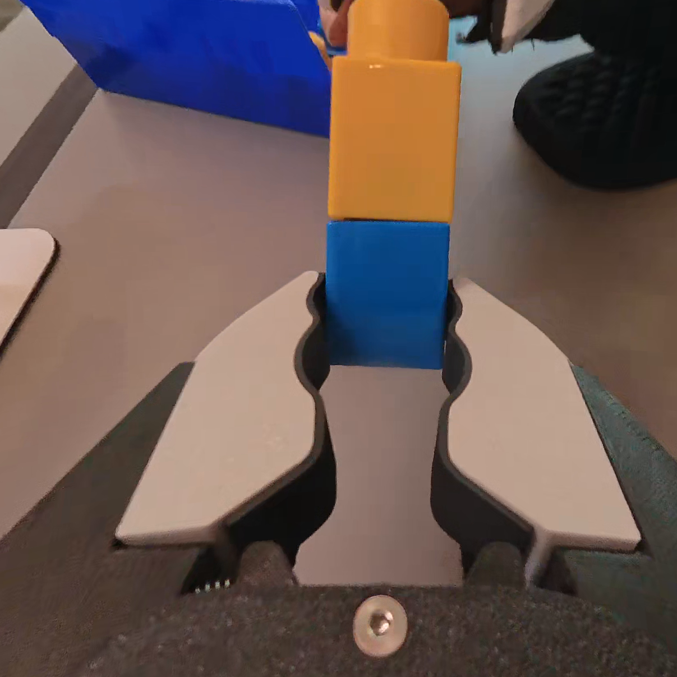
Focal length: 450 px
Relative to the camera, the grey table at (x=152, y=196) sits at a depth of 0.353 m.
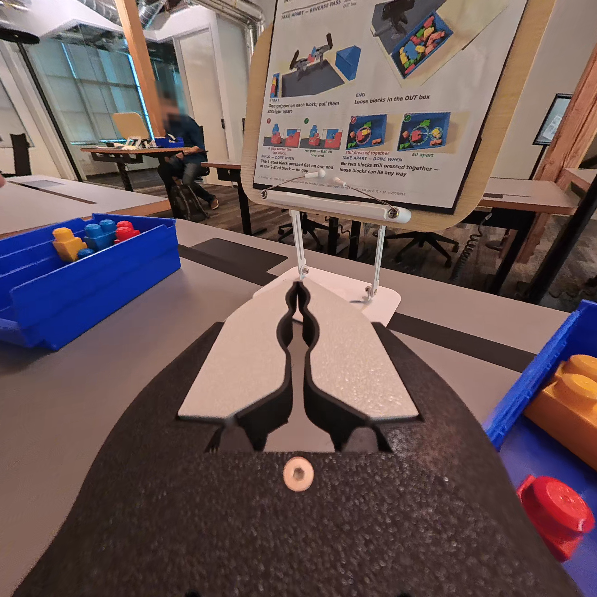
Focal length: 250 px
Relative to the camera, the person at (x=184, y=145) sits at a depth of 3.185 m.
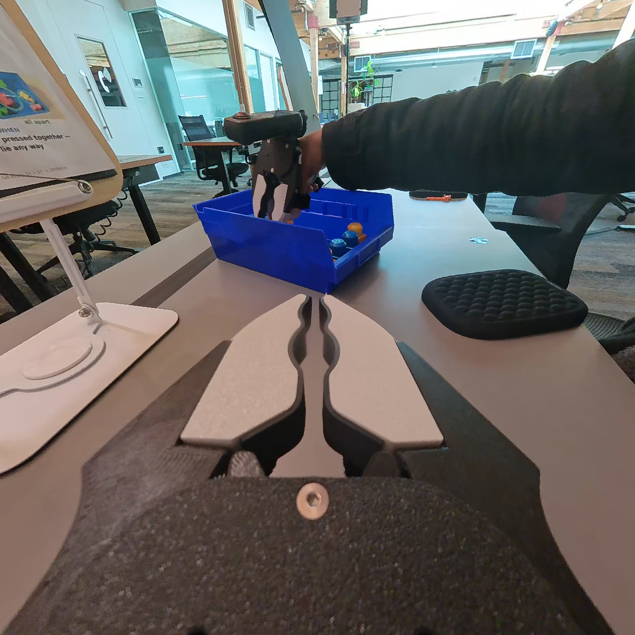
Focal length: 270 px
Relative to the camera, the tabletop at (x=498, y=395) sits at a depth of 0.250 m.
